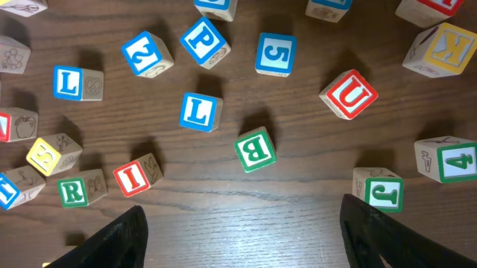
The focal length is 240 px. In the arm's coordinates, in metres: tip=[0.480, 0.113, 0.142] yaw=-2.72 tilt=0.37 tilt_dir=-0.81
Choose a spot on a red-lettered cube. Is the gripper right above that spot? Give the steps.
Red-lettered cube: at (138, 174)
Spot straight below the gripper: (254, 162)
Error right in the image ≈ -0.110 m
Error up in the image ≈ -0.015 m
Image right, in the arm's axes = (cos(yaw), sin(yaw)) = (cos(-2.72), sin(-2.72)) = (-0.912, -0.409)
Image up, in the arm's axes = (-sin(yaw), cos(yaw)) = (0.409, -0.912)
Move = error right * image right + error up * image up = -0.110 * (-0.912, -0.409) + (-0.015) * (0.409, -0.912) = (0.094, 0.059) m
Goal = tip + move = (0.480, 0.113) + (0.094, 0.059) = (0.574, 0.172) m
Distance to move = sqrt(0.094^2 + 0.059^2) = 0.111 m
Lined up (within 0.02 m)? 0.111 >= 0.02, so no
